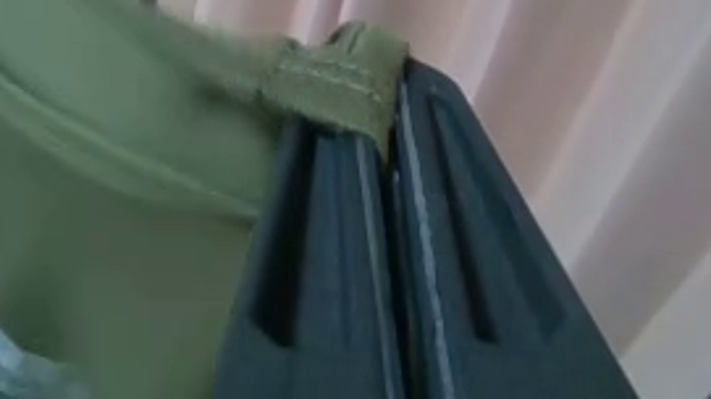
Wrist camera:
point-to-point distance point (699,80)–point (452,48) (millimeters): 263
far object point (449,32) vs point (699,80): point (449,32)
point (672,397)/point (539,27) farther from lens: point (672,397)
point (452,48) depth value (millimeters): 938
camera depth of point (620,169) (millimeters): 896
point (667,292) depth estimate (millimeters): 925
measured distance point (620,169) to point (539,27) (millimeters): 172
